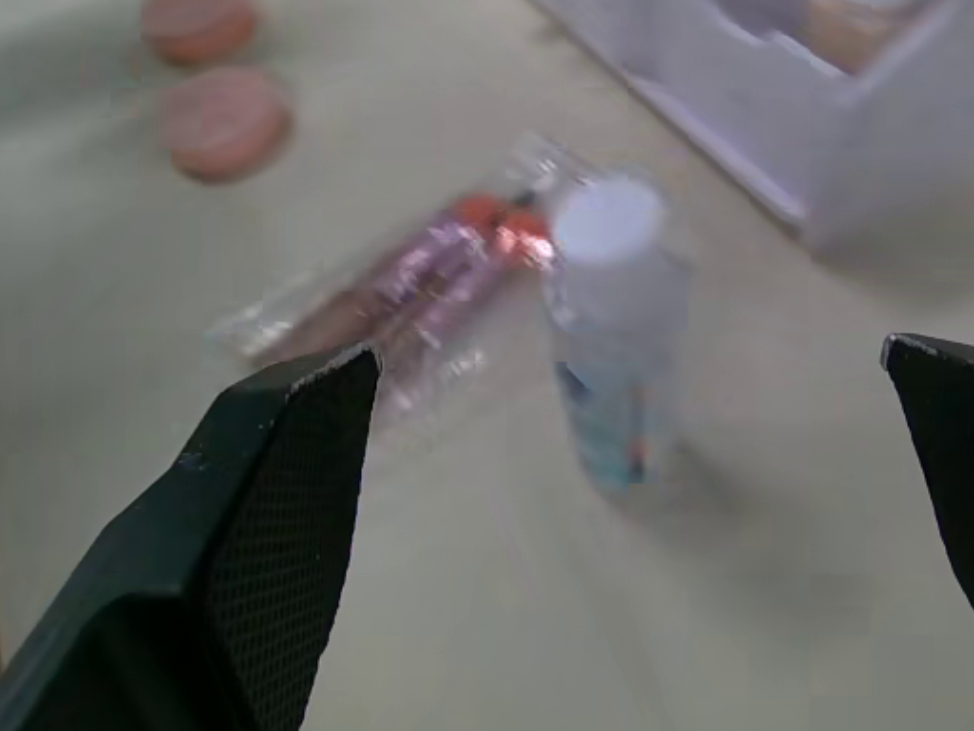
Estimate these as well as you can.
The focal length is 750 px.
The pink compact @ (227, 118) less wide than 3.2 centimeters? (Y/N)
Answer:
N
